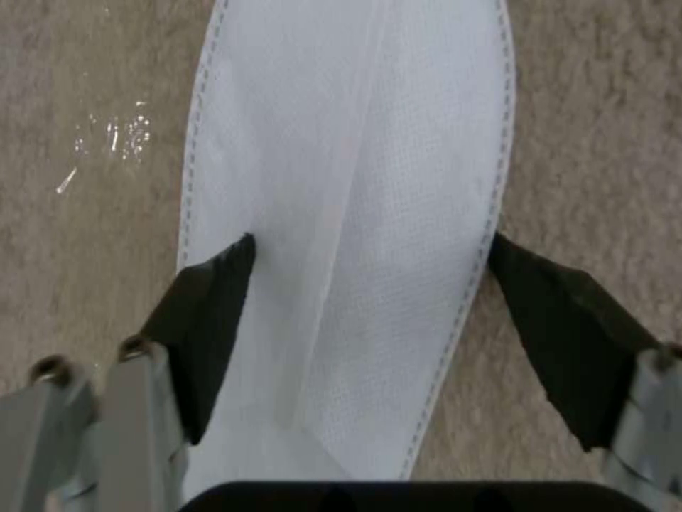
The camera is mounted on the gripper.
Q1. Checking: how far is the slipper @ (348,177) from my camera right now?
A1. around 12.6 cm

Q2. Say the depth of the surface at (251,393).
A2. around 14.3 cm

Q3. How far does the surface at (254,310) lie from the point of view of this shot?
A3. around 14.0 cm

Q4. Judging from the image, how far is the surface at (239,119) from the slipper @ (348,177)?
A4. around 4.5 cm

